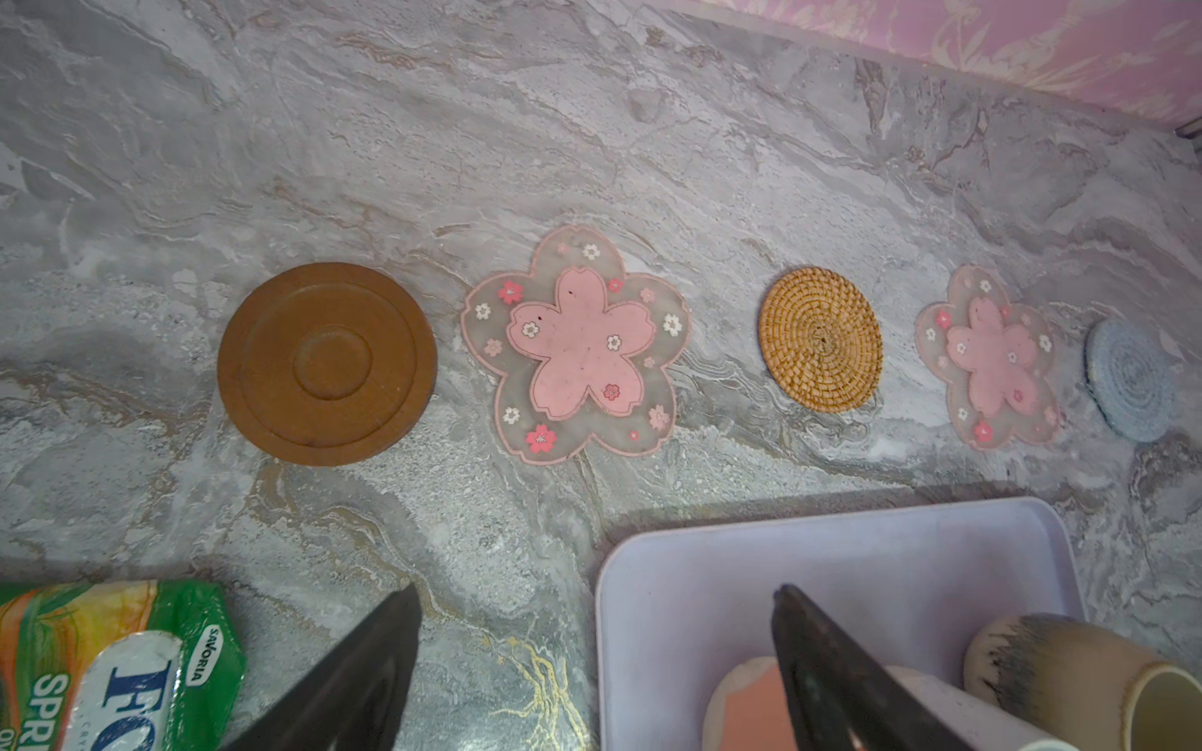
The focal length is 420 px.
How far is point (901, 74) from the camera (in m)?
0.409
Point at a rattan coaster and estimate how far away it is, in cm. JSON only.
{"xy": [820, 330], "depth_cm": 32.5}
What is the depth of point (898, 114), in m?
0.397
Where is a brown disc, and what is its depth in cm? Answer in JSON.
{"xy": [327, 358], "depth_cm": 23.9}
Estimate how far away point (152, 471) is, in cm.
21.7
